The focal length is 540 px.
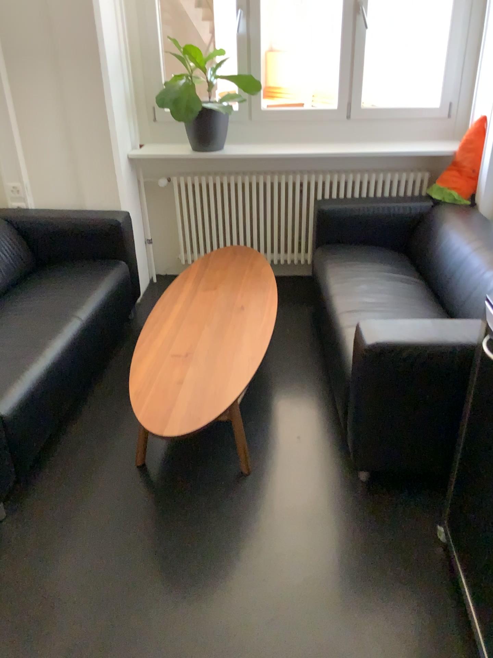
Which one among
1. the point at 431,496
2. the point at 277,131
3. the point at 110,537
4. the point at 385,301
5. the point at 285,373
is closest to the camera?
the point at 110,537

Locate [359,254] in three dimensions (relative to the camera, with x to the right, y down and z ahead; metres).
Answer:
(0.65, -0.38, 3.08)

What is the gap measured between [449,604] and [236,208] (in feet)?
8.49

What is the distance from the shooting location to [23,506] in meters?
2.01

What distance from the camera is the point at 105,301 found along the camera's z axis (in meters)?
2.73

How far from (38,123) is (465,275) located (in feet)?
7.95

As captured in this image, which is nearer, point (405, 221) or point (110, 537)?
point (110, 537)

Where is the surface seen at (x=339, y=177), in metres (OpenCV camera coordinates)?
(0.59, -0.91, 3.44)

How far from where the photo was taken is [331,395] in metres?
2.57

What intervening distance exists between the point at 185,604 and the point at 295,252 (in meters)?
2.47

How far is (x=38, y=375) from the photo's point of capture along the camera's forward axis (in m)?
2.05

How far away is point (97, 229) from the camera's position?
3029 mm

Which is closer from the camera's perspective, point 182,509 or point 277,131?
point 182,509

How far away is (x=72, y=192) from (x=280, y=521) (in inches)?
90.6

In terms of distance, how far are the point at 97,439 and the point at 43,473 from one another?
26 cm

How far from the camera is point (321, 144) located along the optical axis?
3449mm

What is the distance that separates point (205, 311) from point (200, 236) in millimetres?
1261

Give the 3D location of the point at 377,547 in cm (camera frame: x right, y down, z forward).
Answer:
(44, 75, 182)

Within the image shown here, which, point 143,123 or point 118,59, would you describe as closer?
point 118,59

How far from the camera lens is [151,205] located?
356cm

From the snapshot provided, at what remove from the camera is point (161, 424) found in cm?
179

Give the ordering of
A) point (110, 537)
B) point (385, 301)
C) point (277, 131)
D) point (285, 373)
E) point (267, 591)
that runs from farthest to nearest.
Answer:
point (277, 131), point (285, 373), point (385, 301), point (110, 537), point (267, 591)

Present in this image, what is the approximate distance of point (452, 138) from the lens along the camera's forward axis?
11.3ft
